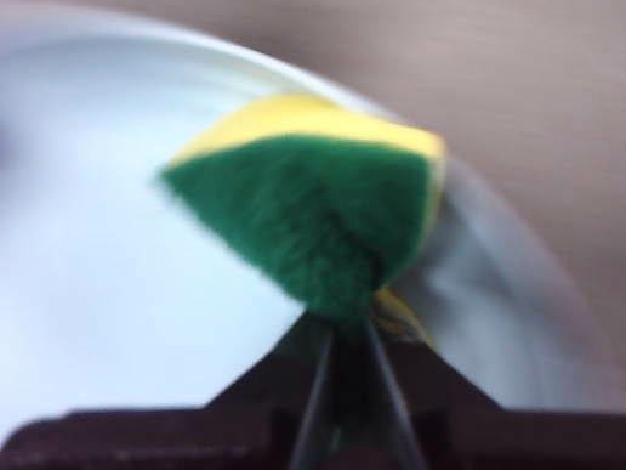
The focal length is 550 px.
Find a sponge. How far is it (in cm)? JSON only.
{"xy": [319, 190], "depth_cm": 12.0}
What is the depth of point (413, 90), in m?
0.314
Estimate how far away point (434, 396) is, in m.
0.083
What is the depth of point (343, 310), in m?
0.114
